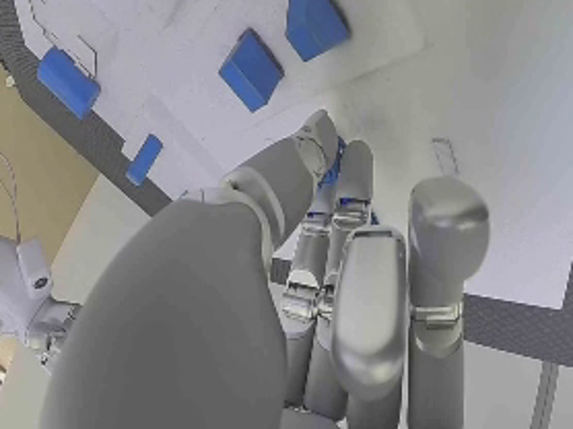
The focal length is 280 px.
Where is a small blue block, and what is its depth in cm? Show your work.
Position in the image: (248, 69)
Endpoints: (232, 49), (271, 92)
Span in the image = √((271 - 232)² + (92 - 49)²) = 58 px
Actual span ≈ 2.1 cm
Distance = focal length · actual span / span in the image = 280 · 2.1 / 58 = 10.1 cm
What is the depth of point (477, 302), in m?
0.183
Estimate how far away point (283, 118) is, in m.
0.147
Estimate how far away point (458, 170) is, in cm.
10.6
